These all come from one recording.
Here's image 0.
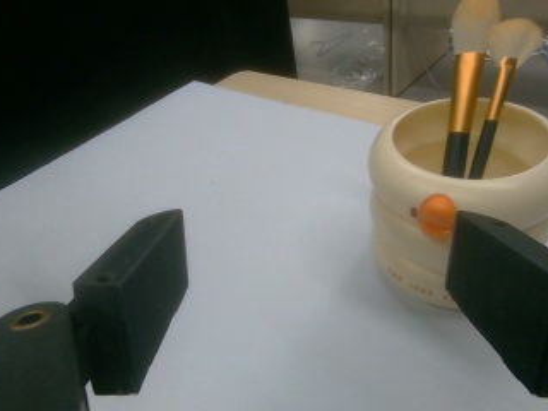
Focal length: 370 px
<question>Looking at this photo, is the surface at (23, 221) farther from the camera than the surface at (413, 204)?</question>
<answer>yes</answer>
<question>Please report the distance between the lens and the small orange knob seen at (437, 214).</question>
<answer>17.1 centimetres</answer>
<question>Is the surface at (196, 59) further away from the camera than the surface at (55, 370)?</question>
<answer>yes</answer>
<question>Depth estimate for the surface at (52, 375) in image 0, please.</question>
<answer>5.0 centimetres</answer>
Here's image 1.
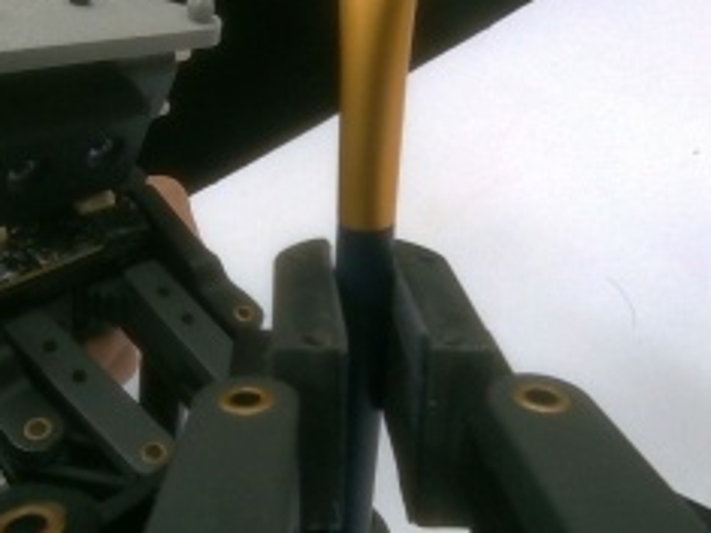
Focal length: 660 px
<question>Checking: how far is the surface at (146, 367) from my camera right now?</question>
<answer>17.2 centimetres</answer>
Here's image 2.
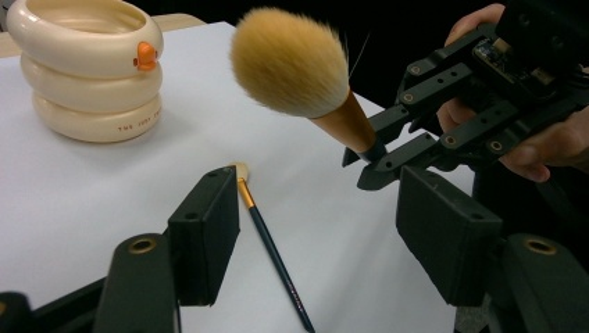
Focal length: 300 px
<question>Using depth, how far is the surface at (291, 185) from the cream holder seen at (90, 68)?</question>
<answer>19.0 centimetres</answer>
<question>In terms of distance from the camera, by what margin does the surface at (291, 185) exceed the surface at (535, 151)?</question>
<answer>14.1 centimetres</answer>
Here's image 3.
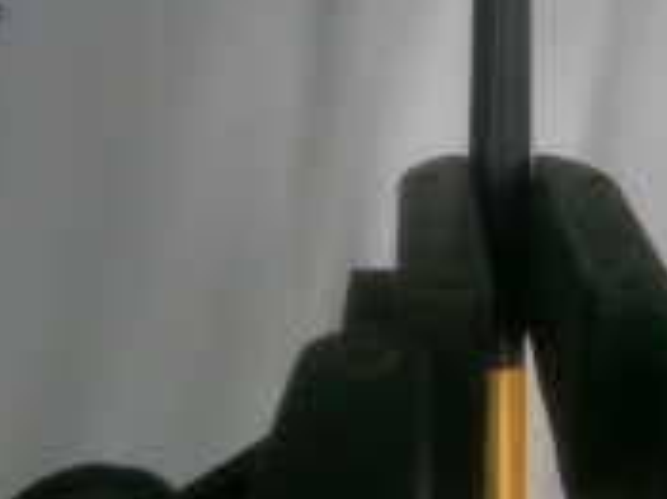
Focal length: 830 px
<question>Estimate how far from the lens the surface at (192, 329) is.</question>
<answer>17.4 centimetres</answer>
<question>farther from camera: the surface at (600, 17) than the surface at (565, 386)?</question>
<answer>yes</answer>
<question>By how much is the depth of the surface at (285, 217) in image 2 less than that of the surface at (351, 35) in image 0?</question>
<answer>207.1 centimetres</answer>
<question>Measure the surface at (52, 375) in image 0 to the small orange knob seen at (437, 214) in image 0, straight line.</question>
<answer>16.2 centimetres</answer>
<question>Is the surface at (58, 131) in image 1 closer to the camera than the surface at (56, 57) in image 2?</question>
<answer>yes</answer>
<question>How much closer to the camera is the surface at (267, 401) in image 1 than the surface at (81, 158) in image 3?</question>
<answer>10.1 centimetres</answer>
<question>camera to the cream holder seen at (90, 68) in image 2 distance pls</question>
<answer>21.4 centimetres</answer>
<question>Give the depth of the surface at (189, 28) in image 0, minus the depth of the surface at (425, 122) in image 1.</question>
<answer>76.0 centimetres</answer>
